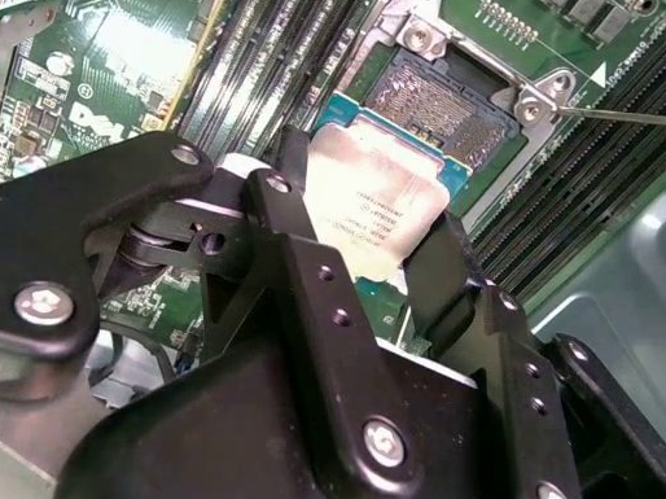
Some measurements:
From the camera's point of view, is pixel (310,341) or pixel (323,246) farther away?
Options: pixel (323,246) | pixel (310,341)
=> pixel (323,246)
Which one is closer up, pixel (658,335) or pixel (145,288)?
Options: pixel (658,335) | pixel (145,288)
=> pixel (658,335)
Find the distance between pixel (389,4) and the camera.
Options: 0.08 m | 0.65 m | 0.16 m | 0.32 m
=> 0.16 m
What is the direct line distance between pixel (145,288) and pixel (323,246)?
Options: 0.16 m | 0.31 m
=> 0.16 m
Pixel (93,0) or pixel (607,350): which one is farther away from the camera?
Options: pixel (93,0) | pixel (607,350)
=> pixel (607,350)
Based on this photo, what's the distance between pixel (93,0) and pixel (389,4)?
Options: 0.20 m | 0.41 m | 0.09 m
=> 0.09 m
